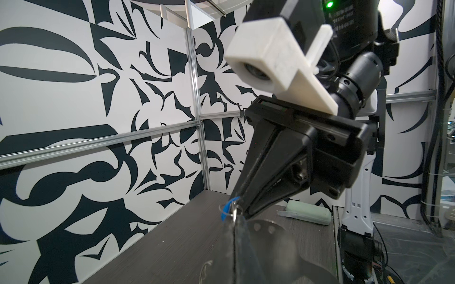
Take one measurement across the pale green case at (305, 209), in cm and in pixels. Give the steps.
Real size ≈ 7.0 cm
Edge pixels: (303, 220), (307, 203)
Size in pixels = √((307 − 303)² + (220 − 203)²) = 17 px
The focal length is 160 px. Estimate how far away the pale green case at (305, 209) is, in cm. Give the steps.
Distance = focal length × real size / size in pixels = 160 × 7.0 / 17 = 65.9 cm
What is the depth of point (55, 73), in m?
0.485
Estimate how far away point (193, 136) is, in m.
1.007
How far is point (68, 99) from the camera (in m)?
0.510
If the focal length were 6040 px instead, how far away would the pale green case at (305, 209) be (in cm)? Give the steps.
Distance = focal length × real size / size in pixels = 6040 × 7.0 / 17 = 2487.1 cm
